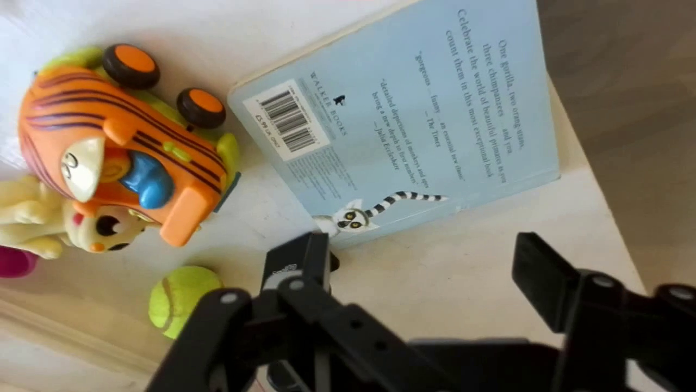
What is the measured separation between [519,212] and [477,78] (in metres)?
0.14

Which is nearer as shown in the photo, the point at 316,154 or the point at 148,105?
the point at 148,105

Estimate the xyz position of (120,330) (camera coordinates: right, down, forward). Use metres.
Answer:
(-0.238, 0.136, 0.413)

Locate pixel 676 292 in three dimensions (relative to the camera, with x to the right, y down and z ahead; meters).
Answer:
(0.091, 0.026, 0.112)

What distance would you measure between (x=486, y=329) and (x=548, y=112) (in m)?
0.29

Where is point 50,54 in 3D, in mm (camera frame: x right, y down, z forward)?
(-179, -86, 237)

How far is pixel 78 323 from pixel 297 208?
0.806 ft

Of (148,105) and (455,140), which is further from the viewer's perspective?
(455,140)

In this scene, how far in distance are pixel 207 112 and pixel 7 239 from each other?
0.17 m

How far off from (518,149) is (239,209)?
221 millimetres

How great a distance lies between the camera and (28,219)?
256mm

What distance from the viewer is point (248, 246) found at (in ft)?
1.18

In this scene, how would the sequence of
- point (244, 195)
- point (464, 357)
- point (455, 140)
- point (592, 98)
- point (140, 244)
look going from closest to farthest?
point (464, 357)
point (455, 140)
point (244, 195)
point (140, 244)
point (592, 98)

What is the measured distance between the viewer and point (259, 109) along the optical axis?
0.864 ft

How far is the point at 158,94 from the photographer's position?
0.841ft

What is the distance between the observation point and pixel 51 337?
1.097ft

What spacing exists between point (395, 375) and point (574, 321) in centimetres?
4.8

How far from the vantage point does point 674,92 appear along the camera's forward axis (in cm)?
69.1

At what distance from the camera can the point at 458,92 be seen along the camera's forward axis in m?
0.26

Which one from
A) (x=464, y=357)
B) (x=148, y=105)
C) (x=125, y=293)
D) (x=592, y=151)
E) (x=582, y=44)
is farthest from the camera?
(x=582, y=44)

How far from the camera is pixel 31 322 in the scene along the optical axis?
1.086 feet

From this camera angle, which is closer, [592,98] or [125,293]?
[125,293]

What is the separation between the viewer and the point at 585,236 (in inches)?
13.99
